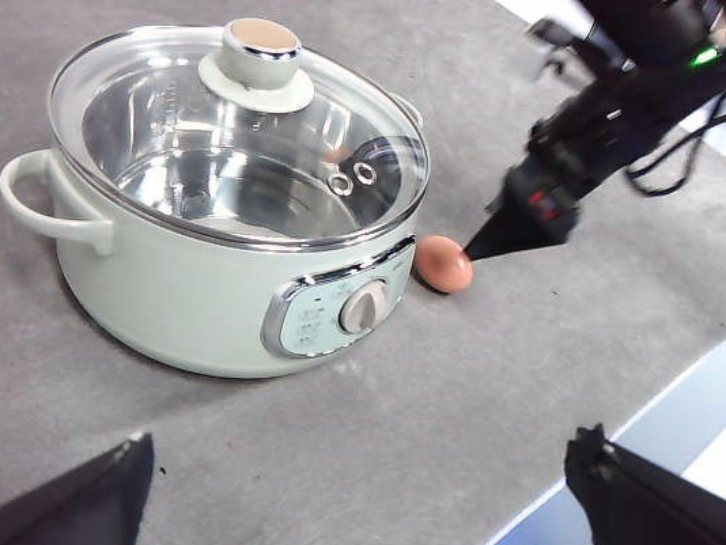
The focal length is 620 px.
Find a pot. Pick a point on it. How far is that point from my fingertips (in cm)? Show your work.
Where the fingertips would meet: at (363, 451), depth ≈ 13.3 cm
Pot: at (237, 180), depth ≈ 49.6 cm
Ahead = object depth − fingertip depth = 49.6 − 13.3 = 36.3 cm
Right of the fingertips ≈ -10.1 cm
Down from the fingertips ≈ -14.5 cm
Distance = √(ahead² + right² + down²) = √(36.3² + (-10.1)² + (-14.5)²) = 40.4 cm
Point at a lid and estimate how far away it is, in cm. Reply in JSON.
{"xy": [269, 166], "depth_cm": 48.0}
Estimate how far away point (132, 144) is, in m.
0.436
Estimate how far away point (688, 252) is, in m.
0.707
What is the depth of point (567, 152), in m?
0.454
